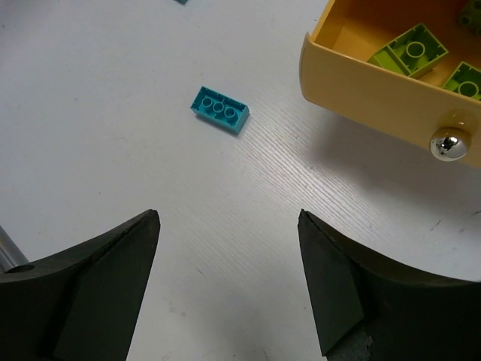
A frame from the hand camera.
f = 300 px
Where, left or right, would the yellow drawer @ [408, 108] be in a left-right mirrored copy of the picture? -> Left
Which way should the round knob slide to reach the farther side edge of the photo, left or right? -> Left
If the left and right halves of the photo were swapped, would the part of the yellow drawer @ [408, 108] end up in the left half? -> Yes
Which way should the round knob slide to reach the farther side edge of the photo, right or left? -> Left
